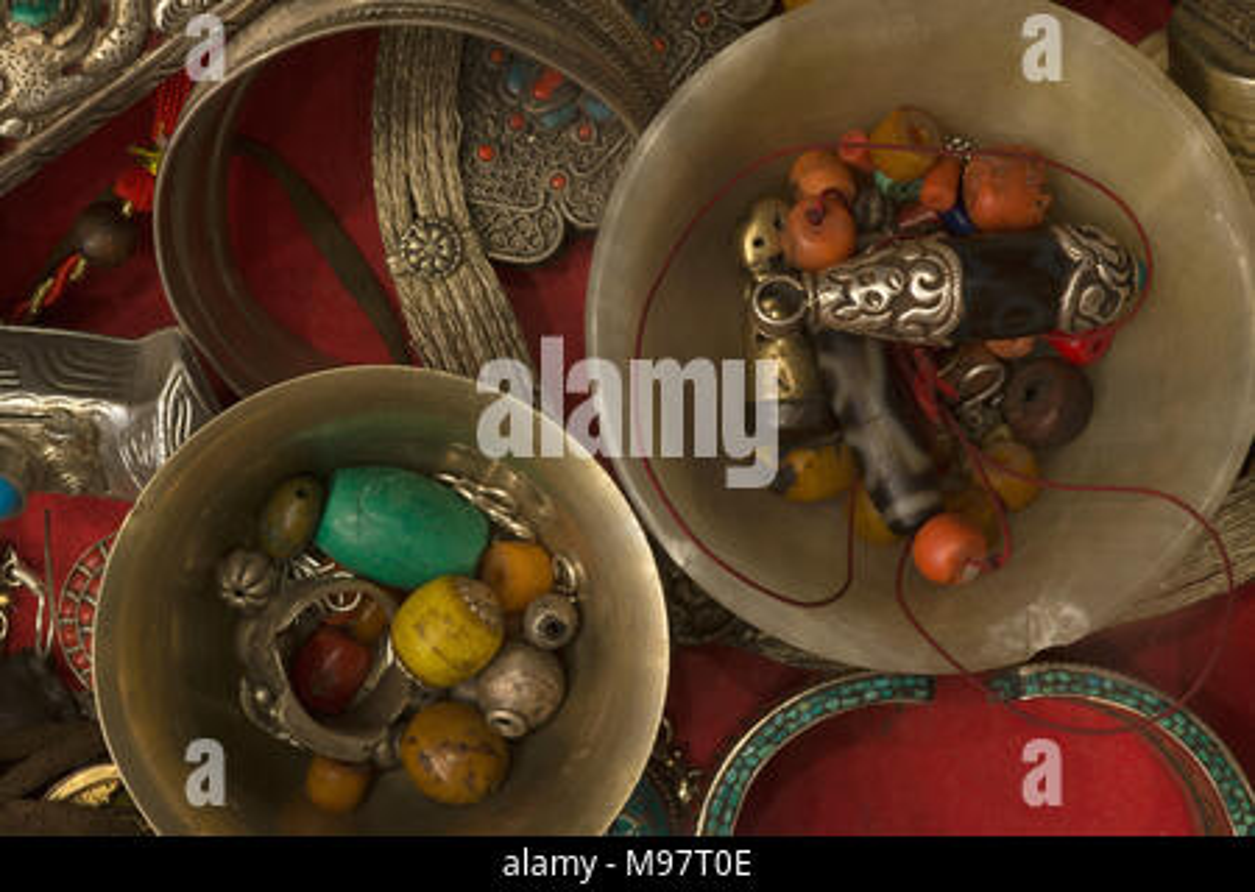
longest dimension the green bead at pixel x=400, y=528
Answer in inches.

1.1 in

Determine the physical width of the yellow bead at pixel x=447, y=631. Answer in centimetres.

2.0 cm

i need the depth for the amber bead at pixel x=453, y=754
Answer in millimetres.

306 mm

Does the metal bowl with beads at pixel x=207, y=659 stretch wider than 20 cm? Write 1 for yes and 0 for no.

0

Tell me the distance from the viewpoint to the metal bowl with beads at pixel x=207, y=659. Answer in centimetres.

31.7 cm

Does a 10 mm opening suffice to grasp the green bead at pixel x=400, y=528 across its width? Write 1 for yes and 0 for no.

0

